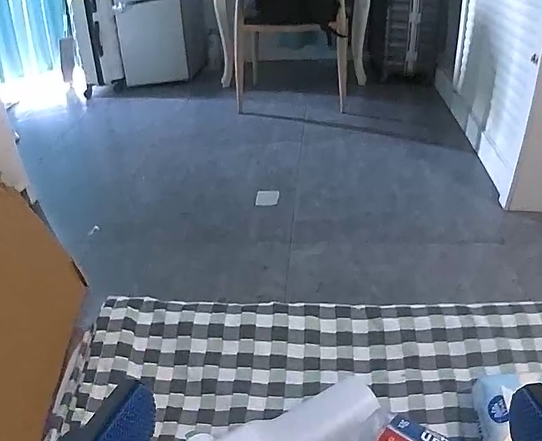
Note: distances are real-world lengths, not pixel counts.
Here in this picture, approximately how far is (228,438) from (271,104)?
186.2 centimetres

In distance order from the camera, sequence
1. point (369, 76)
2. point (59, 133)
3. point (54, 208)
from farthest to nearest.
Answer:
point (369, 76), point (59, 133), point (54, 208)

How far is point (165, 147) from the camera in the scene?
1.680m

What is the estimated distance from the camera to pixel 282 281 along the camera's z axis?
103.4 cm

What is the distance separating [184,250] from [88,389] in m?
0.938

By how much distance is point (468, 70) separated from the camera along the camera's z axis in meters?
1.597

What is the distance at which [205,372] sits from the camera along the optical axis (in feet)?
0.807

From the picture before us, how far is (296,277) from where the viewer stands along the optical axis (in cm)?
104.0

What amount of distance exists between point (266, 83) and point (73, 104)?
1174 mm

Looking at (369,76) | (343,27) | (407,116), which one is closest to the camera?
(343,27)

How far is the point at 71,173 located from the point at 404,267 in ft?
4.349

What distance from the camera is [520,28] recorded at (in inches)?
41.05

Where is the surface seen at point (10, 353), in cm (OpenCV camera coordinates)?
(-15.9, 7.4, 21.7)

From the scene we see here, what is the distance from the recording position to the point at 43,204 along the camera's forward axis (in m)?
1.471

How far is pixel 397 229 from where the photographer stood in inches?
45.48

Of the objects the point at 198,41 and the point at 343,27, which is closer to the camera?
the point at 343,27

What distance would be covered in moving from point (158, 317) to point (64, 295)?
0.249 feet

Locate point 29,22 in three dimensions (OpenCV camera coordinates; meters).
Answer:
(-1.803, -1.465, 2.564)

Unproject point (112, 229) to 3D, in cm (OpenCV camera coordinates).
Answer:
(-49.3, 1.9, 128.2)

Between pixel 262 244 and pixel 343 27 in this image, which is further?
pixel 343 27

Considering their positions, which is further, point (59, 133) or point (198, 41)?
point (198, 41)

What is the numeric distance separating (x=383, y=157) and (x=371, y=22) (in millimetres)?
1014

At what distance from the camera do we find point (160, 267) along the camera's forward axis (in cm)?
111.5
